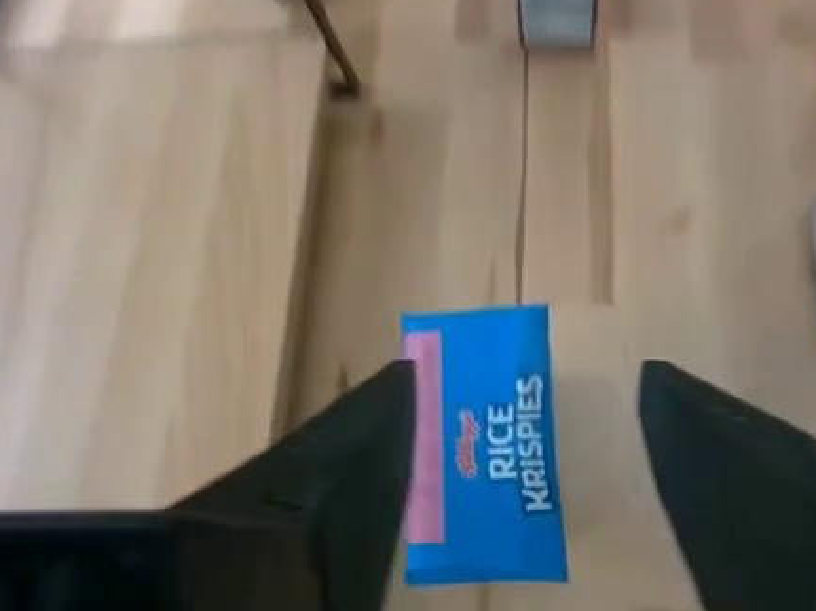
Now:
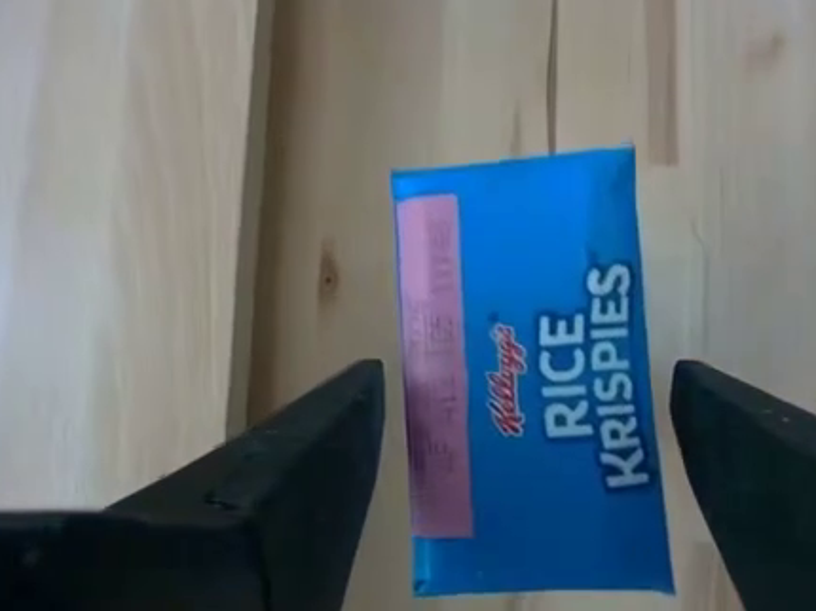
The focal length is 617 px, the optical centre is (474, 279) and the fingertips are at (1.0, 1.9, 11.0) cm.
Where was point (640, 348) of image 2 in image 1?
[549, 426]
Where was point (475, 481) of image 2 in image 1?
[446, 506]
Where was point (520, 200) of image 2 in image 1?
[479, 336]
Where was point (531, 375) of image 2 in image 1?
[481, 441]
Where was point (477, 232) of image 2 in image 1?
[453, 354]
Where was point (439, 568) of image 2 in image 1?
[422, 562]
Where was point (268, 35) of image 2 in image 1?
[312, 203]
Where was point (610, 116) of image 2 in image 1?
[563, 268]
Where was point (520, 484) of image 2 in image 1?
[473, 508]
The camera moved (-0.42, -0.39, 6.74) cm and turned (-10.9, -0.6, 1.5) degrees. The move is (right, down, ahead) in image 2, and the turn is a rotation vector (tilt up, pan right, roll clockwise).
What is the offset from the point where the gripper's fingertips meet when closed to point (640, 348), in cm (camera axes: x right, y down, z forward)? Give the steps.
Match in image 1: (549, 426)
Lens distortion: small
Without the rotation = (549, 426) rotated by (10.9, 0.6, -1.5) degrees = (556, 304)
Shift in x = 556 - 640 = -84 px
Pixels from centre = 556 - 474 = 82 px
Depth = (focal length * move right - pixels from centre * move ahead) / shift = (617 * (-0.42) - 82 * 6.74) / (-84) = (-259.14 - 552.68) / (-84) = -811.82 / (-84) = 9.7 cm
Right of the camera = (x - centre x) * depth / focal length = (640 - 474) * 9.7 / 617 = 2.6 cm
Down from the camera = (y - centre y) * depth / focal length = (348 - 279) * 9.7 / 617 = 1.1 cm
Offset = (right, down, depth) - fingertips = (2.6, 1.1, 9.7) - (1.0, 1.9, 11.0) = (1.6, -0.8, -1.3) cm
If I closed now, would that point be between the fingertips? maybe
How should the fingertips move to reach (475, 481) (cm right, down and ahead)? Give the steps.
Match in image 1: (446, 506)
Lens distortion: small
Without the rotation = (446, 506) rotated by (10.9, 0.6, -1.5) degrees = (458, 381)
Shift in y = 381 - 481 = -100 px
Pixels from centre = 381 - 279 = 102 px
Depth = (focal length * move down - pixels from centre * move ahead) / shift = (617 * (-0.39) - 102 * 6.74) / (-100) = (-240.63 - 687.48) / (-100) = -928.11 / (-100) = 9.3 cm
Right of the camera = (x - centre x) * depth / focal length = (475 - 474) * 9.3 / 617 = 0.0 cm
Down from the camera = (y - centre y) * depth / focal length = (481 - 279) * 9.3 / 617 = 3.0 cm
Offset = (right, down, depth) - fingertips = (0.0, 3.0, 9.3) - (1.0, 1.9, 11.0) = (-1.0, 1.1, -1.7) cm
If I closed now, would that point be between the fingertips? yes
